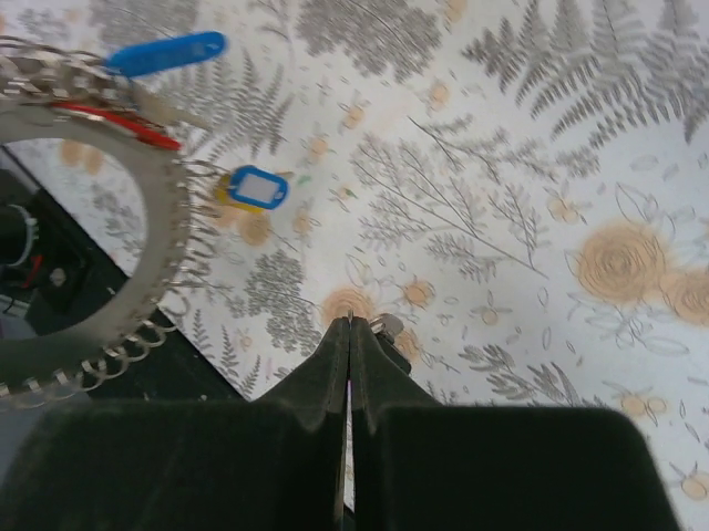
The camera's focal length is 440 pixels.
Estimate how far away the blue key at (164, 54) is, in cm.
16.8
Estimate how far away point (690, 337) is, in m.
0.227
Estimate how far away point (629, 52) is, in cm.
24.2
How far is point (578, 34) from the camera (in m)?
0.254
